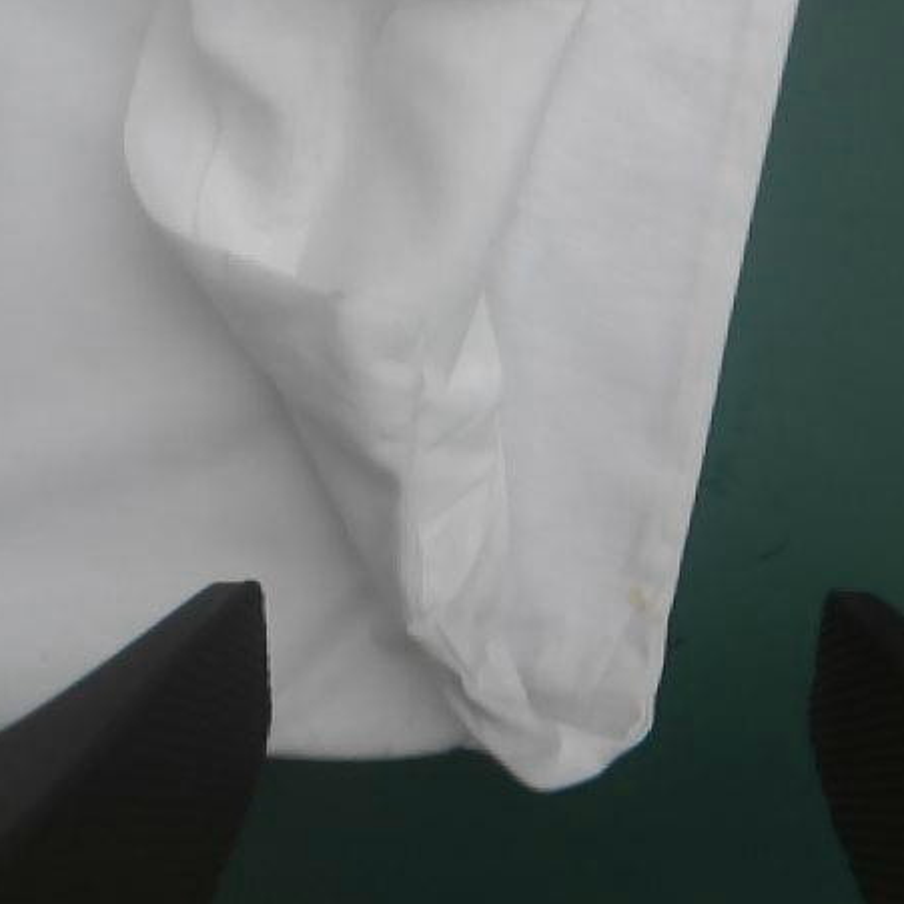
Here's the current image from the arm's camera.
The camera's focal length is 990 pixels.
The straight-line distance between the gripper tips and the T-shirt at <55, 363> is 13cm.
